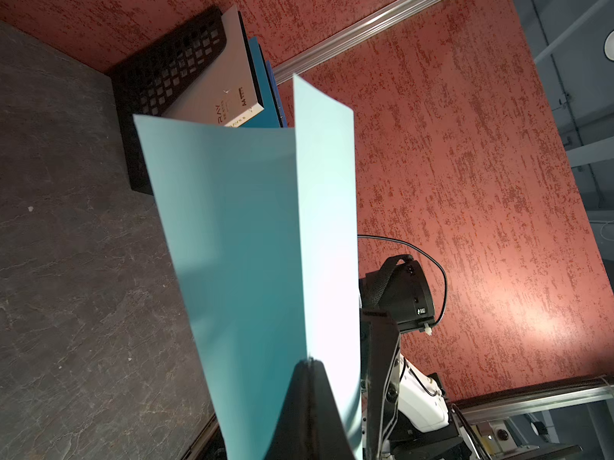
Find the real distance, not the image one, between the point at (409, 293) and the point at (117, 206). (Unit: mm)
518 mm

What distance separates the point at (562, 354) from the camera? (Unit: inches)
26.5 in

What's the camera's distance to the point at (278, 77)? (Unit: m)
0.762 m

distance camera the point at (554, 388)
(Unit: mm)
670 mm

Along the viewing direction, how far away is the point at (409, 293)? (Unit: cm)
26.7 cm

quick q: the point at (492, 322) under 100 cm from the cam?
yes

